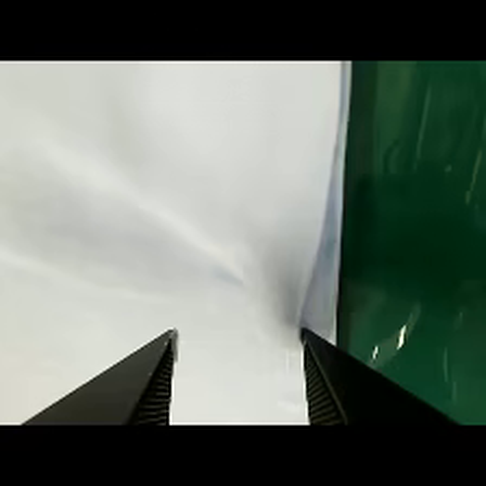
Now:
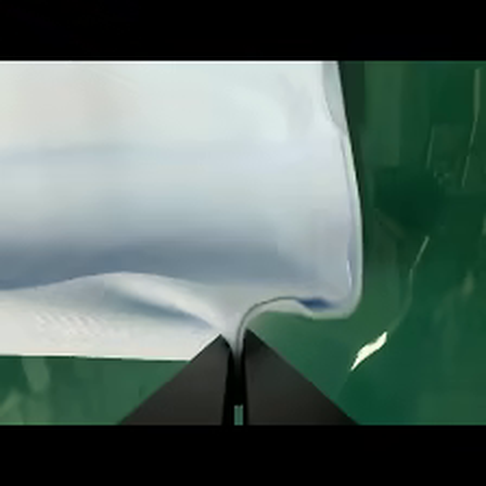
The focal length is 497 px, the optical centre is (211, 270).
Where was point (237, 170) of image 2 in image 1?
out of view
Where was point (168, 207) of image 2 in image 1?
out of view
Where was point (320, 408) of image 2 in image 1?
on the gripper
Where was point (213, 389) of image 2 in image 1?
on the gripper
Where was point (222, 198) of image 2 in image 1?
out of view
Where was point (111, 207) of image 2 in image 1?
out of view
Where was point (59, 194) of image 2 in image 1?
out of view
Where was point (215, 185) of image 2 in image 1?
out of view
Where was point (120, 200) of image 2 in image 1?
out of view
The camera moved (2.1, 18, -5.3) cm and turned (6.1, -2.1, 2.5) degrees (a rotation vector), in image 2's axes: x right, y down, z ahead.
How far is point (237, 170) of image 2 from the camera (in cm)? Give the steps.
In image 1: out of view, so can't triangulate
Depth ≈ 25.2 cm
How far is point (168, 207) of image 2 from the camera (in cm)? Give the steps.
In image 1: out of view, so can't triangulate
Depth ≈ 26.1 cm
